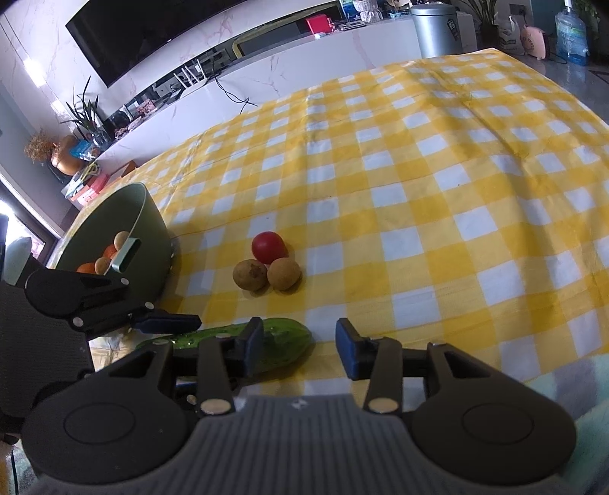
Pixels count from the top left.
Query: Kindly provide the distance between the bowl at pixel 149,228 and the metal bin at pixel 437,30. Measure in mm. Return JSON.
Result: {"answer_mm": 1538}
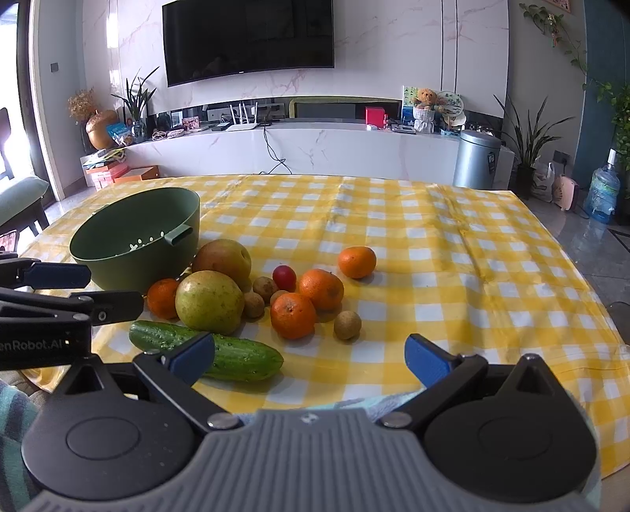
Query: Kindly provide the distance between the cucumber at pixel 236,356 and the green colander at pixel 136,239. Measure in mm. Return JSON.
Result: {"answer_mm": 320}
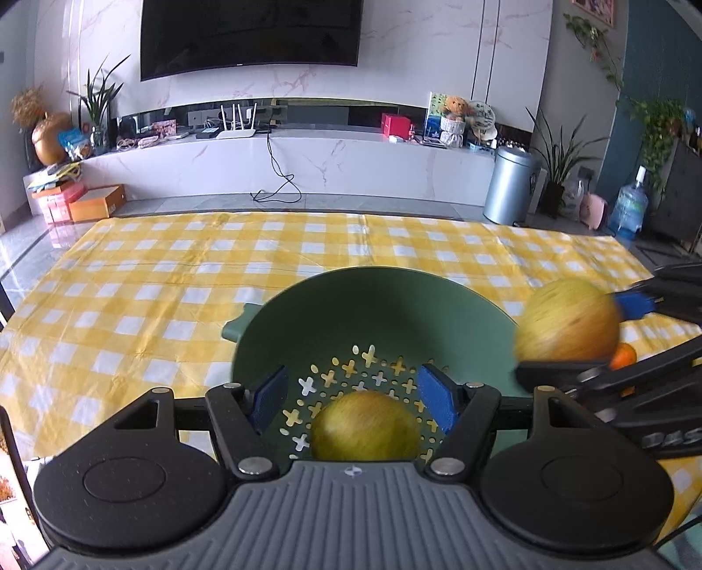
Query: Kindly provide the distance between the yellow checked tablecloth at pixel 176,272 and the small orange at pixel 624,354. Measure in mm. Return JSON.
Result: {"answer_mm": 543}
